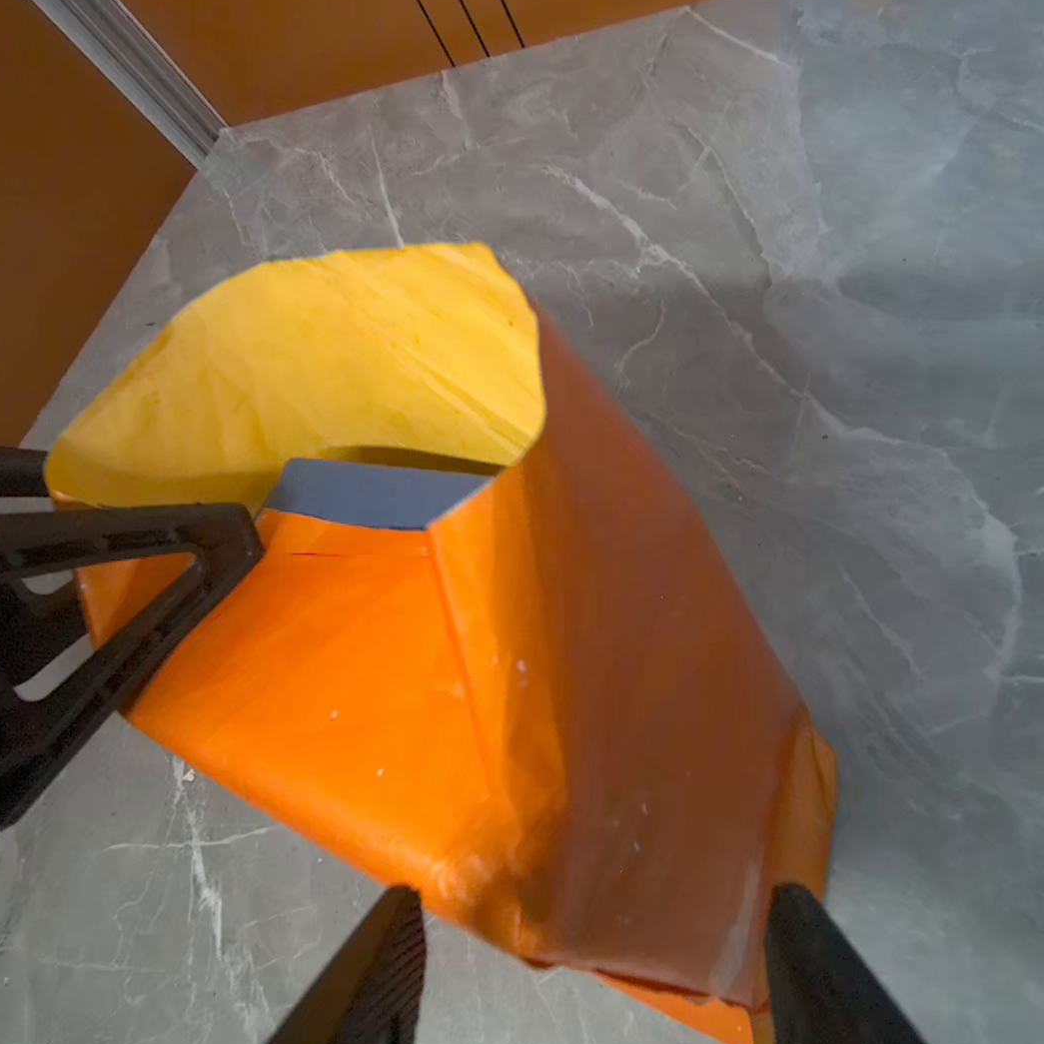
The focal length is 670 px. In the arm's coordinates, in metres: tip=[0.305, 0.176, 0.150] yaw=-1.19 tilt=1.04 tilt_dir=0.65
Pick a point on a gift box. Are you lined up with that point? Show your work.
Gift box: at (381, 497)
Where the gripper would land if lowered straight down: (583, 918)
Offset right in the picture ~ -0.058 m
Offset up in the picture ~ 0.087 m
Picture right, in the arm's axes = (cos(yaw), sin(yaw)) = (cos(-1.19), sin(-1.19)) = (0.372, -0.928)
Picture up, in the arm's axes = (-sin(yaw), cos(yaw)) = (0.928, 0.372)
Move = offset right * picture right + offset up * picture up = -0.058 * (0.372, -0.928) + 0.087 * (0.928, 0.372) = (0.059, 0.086) m
Goal = tip + move = (0.305, 0.176) + (0.059, 0.086) = (0.364, 0.262) m
Length of the move = sqrt(0.059**2 + 0.086**2) = 0.104 m
Lined up (within 0.02 m)? 0.104 >= 0.02, so no
